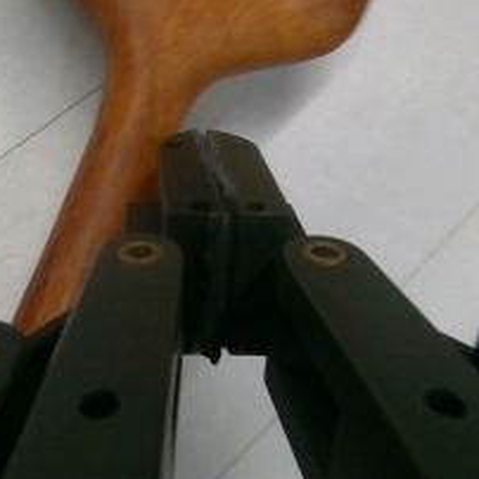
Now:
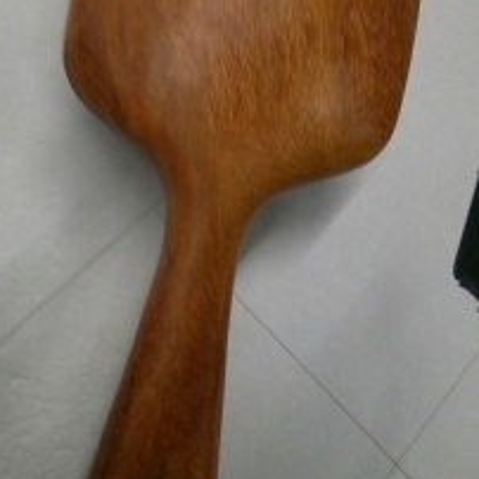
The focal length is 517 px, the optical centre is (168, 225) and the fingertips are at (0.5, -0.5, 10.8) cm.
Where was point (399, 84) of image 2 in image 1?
out of view
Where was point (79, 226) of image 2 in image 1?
[15, 99]
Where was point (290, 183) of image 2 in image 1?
[242, 64]
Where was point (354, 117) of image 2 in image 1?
out of view
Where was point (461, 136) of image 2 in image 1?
[435, 45]
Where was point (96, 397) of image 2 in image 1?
[21, 281]
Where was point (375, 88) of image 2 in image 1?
out of view
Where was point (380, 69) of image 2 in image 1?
out of view
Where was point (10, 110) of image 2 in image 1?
out of view
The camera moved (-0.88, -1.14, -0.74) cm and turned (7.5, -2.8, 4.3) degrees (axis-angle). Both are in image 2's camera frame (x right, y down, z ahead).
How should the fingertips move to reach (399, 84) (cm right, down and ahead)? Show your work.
Same point in image 1: out of view, so can't triangulate
Depth by eye ≈ 9.5 cm
Right of the camera = (x - centre x) × depth / focal length = (399 - 168) × 9.5 / 517 = 4.2 cm
Down from the camera = (y - centre y) × depth / focal length = (84 - 225) × 9.5 / 517 = -2.6 cm
From the fingertips = (right, down, depth) - fingertips = (4.2, -2.6, 9.5) - (0.5, -0.5, 10.8) = (3.7, -2.1, -1.3) cm
Between the fingers? no
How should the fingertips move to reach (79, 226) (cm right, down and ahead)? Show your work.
Same point in image 1: (15, 99)
Lens distortion: small
Corrected for the turn = (15, 99) rotated by (-7.5, 2.8, -4.3) degrees = (39, 180)
Parallax in y = 180 - 226 = -46 px
Pixels from centre = 180 - 225 = -45 px
Depth = (focal length × move down - pixels from centre × move ahead) / parallax = (517 × (-1.14) - (-45) × (-0.74)) / (-46) = (-589.38 - 33.3) / (-46) = -622.68 / (-46) = 13.5 cm
Right of the camera = (x - centre x) × depth / focal length = (79 - 168) × 13.5 / 517 = -2.3 cm
Down from the camera = (y - centre y) × depth / focal length = (226 - 225) × 13.5 / 517 = 0.0 cm
From the fingertips = (right, down, depth) - fingertips = (-2.3, 0.0, 13.5) - (0.5, -0.5, 10.8) = (-2.8, 0.5, 2.7) cm
Between the fingers? no
